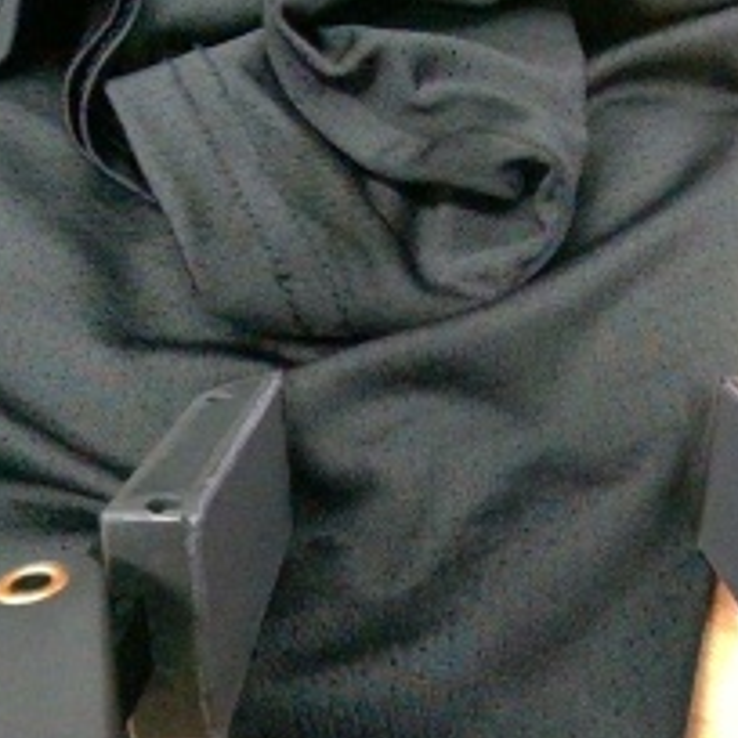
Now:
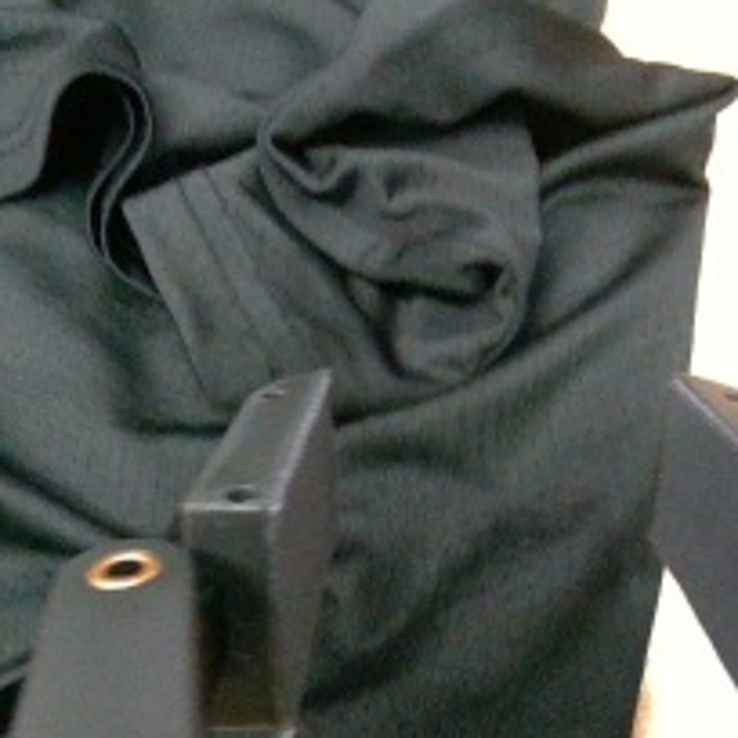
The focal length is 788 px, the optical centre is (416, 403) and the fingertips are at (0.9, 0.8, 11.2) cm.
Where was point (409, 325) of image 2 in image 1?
[434, 236]
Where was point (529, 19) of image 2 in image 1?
out of view
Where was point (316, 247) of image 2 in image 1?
[330, 142]
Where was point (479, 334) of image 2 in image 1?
[516, 246]
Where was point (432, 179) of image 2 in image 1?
[465, 66]
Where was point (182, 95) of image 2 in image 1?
out of view
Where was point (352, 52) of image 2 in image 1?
out of view
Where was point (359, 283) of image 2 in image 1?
[379, 186]
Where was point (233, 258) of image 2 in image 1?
[234, 150]
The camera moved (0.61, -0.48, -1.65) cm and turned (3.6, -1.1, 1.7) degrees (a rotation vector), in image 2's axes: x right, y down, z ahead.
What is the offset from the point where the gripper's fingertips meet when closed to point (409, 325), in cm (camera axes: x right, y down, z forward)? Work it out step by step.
Same point in image 1: (434, 236)
Lens distortion: small
With the camera's turn undone = (434, 236) rotated by (-3.6, 1.1, -1.7) degrees = (445, 286)
Parallax in y = 286 - 325 = -39 px
Pixels from centre = 286 - 403 = -117 px
Depth = (focal length * move down - pixels from centre * move ahead) / parallax = (788 * (-0.48) - (-117) * (-1.65)) / (-39) = (-378.24 - 193.05) / (-39) = -571.29 / (-39) = 14.6 cm
Right of the camera = (x - centre x) * depth / focal length = (409 - 416) * 14.6 / 788 = -0.1 cm
Down from the camera = (y - centre y) * depth / focal length = (325 - 403) * 14.6 / 788 = -1.4 cm
From the fingertips = (right, down, depth) - fingertips = (-0.1, -1.4, 14.6) - (0.9, 0.8, 11.2) = (-1.0, -2.2, 3.4) cm
Would closing now pinch that exact spot? no
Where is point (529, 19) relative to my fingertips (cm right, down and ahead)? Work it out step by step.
Same point in image 1: out of view, so can't triangulate
Depth: about 14.6 cm
Right of the camera = (x - centre x) * depth / focal length = (529 - 416) * 14.6 / 788 = 2.1 cm
Down from the camera = (y - centre y) * depth / focal length = (19 - 403) * 14.6 / 788 = -7.1 cm
From the fingertips = (right, down, depth) - fingertips = (2.1, -7.1, 14.6) - (0.9, 0.8, 11.2) = (1.2, -7.9, 3.4) cm
Would closing now pinch that exact spot? no
